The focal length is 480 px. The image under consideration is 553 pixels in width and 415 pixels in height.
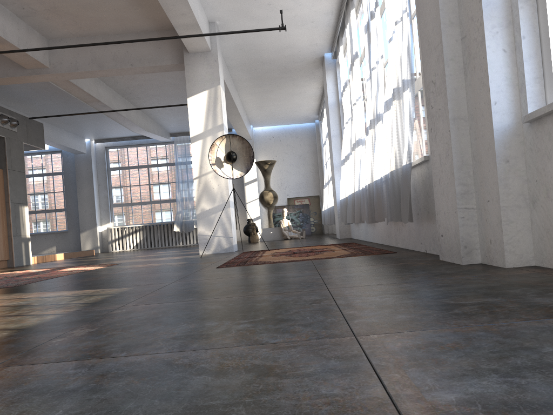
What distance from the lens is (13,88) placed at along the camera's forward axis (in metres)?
10.8

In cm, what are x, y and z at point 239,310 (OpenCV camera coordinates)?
(-25, 41, 210)

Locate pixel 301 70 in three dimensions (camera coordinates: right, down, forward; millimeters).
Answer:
(95, -3446, 11184)

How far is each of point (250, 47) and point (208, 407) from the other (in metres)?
9.39

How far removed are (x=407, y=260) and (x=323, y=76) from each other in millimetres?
7909

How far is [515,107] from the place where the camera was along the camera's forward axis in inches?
111

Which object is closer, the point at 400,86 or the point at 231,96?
the point at 400,86

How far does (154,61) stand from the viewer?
27.5 ft

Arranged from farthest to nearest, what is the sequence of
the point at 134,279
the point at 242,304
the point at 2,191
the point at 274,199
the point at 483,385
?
the point at 274,199, the point at 2,191, the point at 134,279, the point at 242,304, the point at 483,385

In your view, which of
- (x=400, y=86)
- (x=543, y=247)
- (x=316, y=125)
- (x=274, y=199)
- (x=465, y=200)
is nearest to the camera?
(x=543, y=247)

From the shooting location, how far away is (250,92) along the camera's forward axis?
41.3 ft

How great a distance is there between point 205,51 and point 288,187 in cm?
919

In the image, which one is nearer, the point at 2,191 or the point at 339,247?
the point at 339,247

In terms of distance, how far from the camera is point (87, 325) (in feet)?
6.75

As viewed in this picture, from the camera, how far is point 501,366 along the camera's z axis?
1057 millimetres

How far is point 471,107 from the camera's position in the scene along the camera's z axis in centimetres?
311

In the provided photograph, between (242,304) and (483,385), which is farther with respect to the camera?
(242,304)

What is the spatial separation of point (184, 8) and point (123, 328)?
19.1 feet

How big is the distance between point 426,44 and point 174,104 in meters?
10.7

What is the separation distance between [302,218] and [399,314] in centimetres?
1518

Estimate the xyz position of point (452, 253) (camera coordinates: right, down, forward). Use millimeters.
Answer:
(1091, 251, 3355)

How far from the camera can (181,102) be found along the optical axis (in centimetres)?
1306

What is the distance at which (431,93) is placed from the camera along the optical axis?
11.5ft
